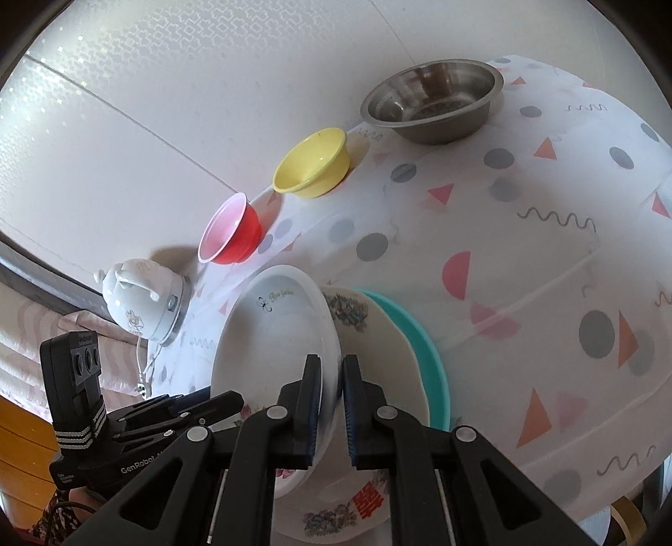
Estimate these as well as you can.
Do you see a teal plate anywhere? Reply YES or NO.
YES

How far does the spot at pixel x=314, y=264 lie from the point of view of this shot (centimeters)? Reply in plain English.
The spot at pixel x=314, y=264 lies at roughly 26.6 cm from the camera.

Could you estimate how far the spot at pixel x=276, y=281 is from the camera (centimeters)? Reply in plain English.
The distance between the lens and the spot at pixel x=276, y=281 is 16.5 cm.

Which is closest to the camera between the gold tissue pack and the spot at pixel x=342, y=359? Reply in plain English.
I can't answer that: there isn't a gold tissue pack in the photo.

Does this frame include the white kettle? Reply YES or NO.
YES

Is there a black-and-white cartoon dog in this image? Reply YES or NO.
NO

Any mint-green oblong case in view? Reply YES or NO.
NO

